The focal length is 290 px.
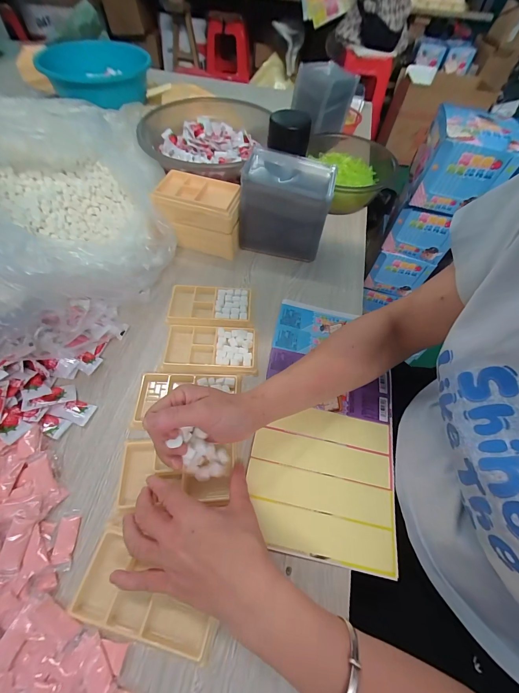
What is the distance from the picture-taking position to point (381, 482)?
350 millimetres

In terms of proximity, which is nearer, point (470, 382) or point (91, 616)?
point (470, 382)

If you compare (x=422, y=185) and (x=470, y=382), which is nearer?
(x=470, y=382)

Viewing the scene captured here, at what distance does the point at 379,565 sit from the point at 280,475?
131 mm

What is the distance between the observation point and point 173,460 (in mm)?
285

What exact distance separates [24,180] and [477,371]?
31.13 inches

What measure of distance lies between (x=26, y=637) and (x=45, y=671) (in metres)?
0.031

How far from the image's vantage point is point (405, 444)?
36.0 centimetres

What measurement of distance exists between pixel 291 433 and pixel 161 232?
395mm

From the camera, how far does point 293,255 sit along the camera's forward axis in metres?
0.543

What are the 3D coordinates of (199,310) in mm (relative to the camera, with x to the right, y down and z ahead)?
(-96, -58, 474)

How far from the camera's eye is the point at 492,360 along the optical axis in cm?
22.7

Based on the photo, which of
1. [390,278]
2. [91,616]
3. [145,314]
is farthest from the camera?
[390,278]

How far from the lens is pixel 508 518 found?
0.665 feet

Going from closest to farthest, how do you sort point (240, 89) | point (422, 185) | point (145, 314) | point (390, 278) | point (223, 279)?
point (145, 314) → point (223, 279) → point (422, 185) → point (390, 278) → point (240, 89)

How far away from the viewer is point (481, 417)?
0.764 ft

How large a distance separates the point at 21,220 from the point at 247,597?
24.69 inches

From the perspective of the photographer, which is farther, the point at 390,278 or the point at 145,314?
the point at 390,278

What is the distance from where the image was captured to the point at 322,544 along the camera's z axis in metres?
0.309

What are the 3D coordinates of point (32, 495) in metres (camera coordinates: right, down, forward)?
(-0.242, 0.159, 0.313)

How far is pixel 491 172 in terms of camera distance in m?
0.568

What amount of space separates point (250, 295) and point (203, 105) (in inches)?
21.57

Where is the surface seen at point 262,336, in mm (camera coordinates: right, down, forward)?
(4, -15, 445)
